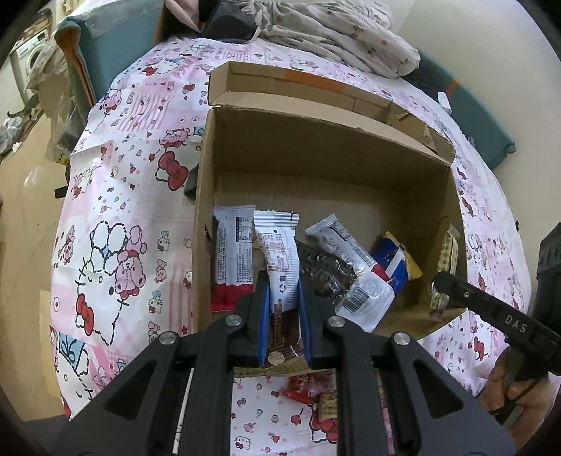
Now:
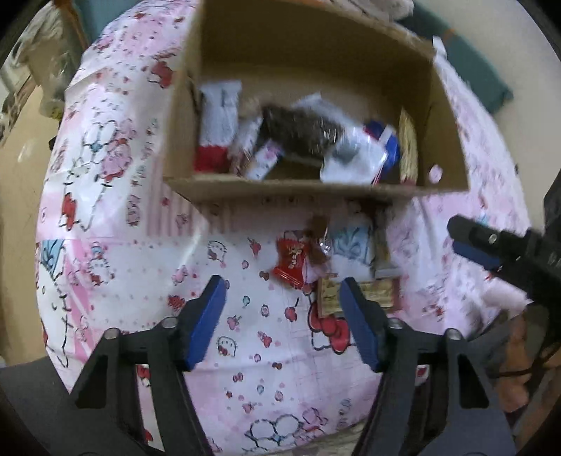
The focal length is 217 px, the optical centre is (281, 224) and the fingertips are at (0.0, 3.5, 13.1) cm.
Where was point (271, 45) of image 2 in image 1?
[287, 160]
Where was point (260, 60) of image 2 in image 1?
[275, 172]
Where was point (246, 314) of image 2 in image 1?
[259, 421]
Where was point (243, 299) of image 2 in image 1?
[257, 411]
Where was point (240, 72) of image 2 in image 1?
[253, 188]
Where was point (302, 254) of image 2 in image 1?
[308, 378]
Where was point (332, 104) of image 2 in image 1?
[346, 231]
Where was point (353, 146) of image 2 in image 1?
[363, 294]
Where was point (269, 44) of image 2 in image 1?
[286, 159]
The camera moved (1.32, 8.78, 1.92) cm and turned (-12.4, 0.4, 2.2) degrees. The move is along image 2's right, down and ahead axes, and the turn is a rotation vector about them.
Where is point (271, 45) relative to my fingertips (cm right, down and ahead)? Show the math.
In image 1: (287, 160)
Lens distortion: too large to triangulate
Depth by eye ≈ 17.9 cm
Right of the camera ≈ -1.2 cm
Down from the camera ≈ -20.0 cm
Offset = (right, down, depth) - fingertips = (-1.2, -20.0, 17.9) - (0.0, 3.5, 13.1) = (-1.2, -23.5, 4.8) cm
If I closed now, would that point be between the fingertips? no
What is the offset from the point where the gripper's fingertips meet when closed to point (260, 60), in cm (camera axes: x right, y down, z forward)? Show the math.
In image 1: (275, 172)
Lens distortion: too large to triangulate
Depth by eye ≈ 20.3 cm
Right of the camera ≈ -2.6 cm
Down from the camera ≈ -19.6 cm
Offset = (right, down, depth) - fingertips = (-2.6, -19.6, 20.3) - (0.0, 3.5, 13.1) = (-2.6, -23.1, 7.2) cm
If I closed now, would that point be between the fingertips? no
